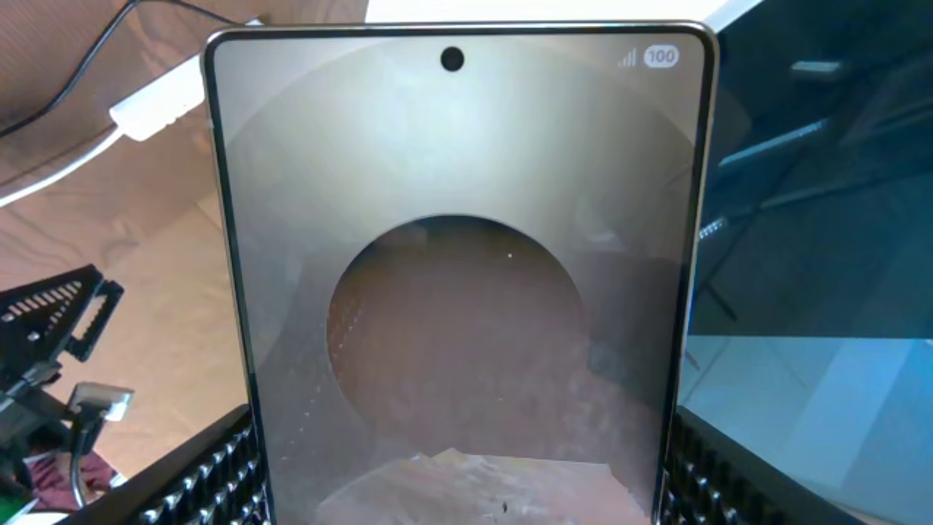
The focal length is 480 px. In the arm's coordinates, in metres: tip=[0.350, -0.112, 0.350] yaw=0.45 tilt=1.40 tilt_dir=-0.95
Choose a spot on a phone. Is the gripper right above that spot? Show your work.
Phone: at (461, 161)
Going straight down, the gripper lands at: (465, 431)
Error right in the picture ~ 0.035 m
Error up in the picture ~ 0.011 m
Picture right, in the arm's axes = (cos(yaw), sin(yaw)) = (cos(0.45), sin(0.45)) = (0.900, 0.435)
Picture up, in the arm's axes = (-sin(yaw), cos(yaw)) = (-0.435, 0.900)
Move = error right * picture right + error up * picture up = 0.035 * (0.900, 0.435) + 0.011 * (-0.435, 0.900) = (0.027, 0.025) m
Goal = tip + move = (0.350, -0.112) + (0.027, 0.025) = (0.377, -0.087) m
Distance to move = sqrt(0.027**2 + 0.025**2) = 0.037 m
Lined up (within 0.02 m)? 0.037 >= 0.02, so no
